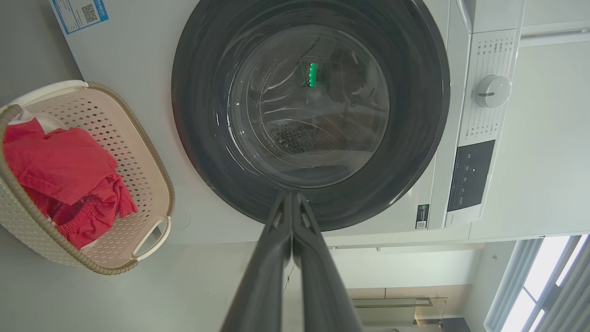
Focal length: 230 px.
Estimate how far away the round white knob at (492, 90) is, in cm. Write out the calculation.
True size ≈ 5.3 cm
Opposite edges: (476, 90), (510, 92)
Apparent size = √((510 - 476)² + (92 - 90)²) = 34 px
Distance = focal length · true size / apparent size = 230 · 5.3 / 34 = 35.9 cm
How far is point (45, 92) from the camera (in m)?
0.30
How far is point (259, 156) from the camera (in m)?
0.46
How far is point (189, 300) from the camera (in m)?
0.67
